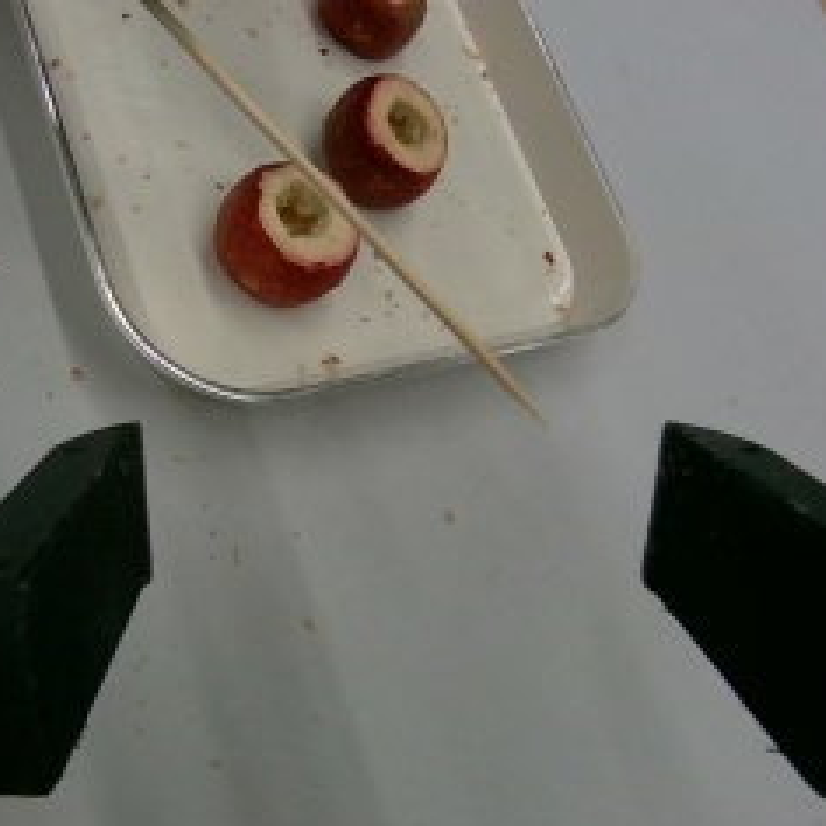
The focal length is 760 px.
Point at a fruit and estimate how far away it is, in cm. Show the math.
Location: (285, 236)
Opposite edges: (232, 192), (329, 288)
Size in pixels = √((329 − 232)² + (288 − 192)²) = 136 px
True size ≈ 2.8 cm
Depth = focal length × true size ÷ size in pixels = 760 × 2.8 ÷ 136 = 15.6 cm
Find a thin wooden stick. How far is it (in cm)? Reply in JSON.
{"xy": [243, 96], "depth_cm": 17.9}
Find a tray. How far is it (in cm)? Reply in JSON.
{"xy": [516, 243], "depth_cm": 21.7}
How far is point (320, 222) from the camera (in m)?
0.167
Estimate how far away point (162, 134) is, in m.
0.176
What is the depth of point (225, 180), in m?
0.180
